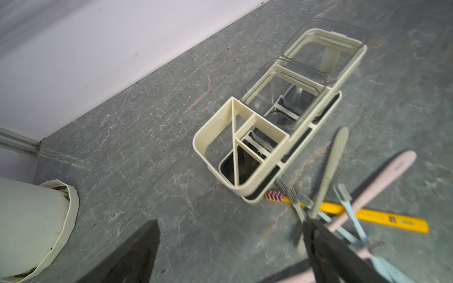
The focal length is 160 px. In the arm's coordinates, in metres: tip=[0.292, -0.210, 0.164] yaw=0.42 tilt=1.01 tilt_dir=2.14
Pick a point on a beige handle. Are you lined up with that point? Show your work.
Beige handle: at (338, 145)
Going straight down, the gripper lands at: (254, 233)
Offset right in the picture ~ 0.136 m
Offset up in the picture ~ 0.107 m
Picture right, in the arm's axes = (cos(yaw), sin(yaw)) = (cos(0.42), sin(0.42)) = (0.913, 0.408)
Picture up, in the arm's axes = (-sin(yaw), cos(yaw)) = (-0.408, 0.913)
Move = offset right * picture right + offset up * picture up = 0.136 * (0.913, 0.408) + 0.107 * (-0.408, 0.913) = (0.081, 0.153) m
Target = tip + move = (0.292, -0.210) + (0.081, 0.153) = (0.373, -0.057) m
Distance to move = sqrt(0.081**2 + 0.153**2) = 0.173 m
Lined up (within 0.02 m)? 0.173 >= 0.02, so no
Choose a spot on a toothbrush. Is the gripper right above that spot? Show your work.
Toothbrush: at (414, 224)
Going straight down, the gripper lands at: (254, 233)
Offset right in the picture ~ 0.181 m
Offset up in the picture ~ 0.007 m
Picture right, in the arm's axes = (cos(yaw), sin(yaw)) = (cos(0.42), sin(0.42)) = (0.913, 0.408)
Picture up, in the arm's axes = (-sin(yaw), cos(yaw)) = (-0.408, 0.913)
Move = offset right * picture right + offset up * picture up = 0.181 * (0.913, 0.408) + 0.007 * (-0.408, 0.913) = (0.162, 0.080) m
Target = tip + move = (0.292, -0.210) + (0.162, 0.080) = (0.454, -0.130) m
Distance to move = sqrt(0.162**2 + 0.080**2) = 0.181 m
Lined up (within 0.02 m)? 0.181 >= 0.02, so no
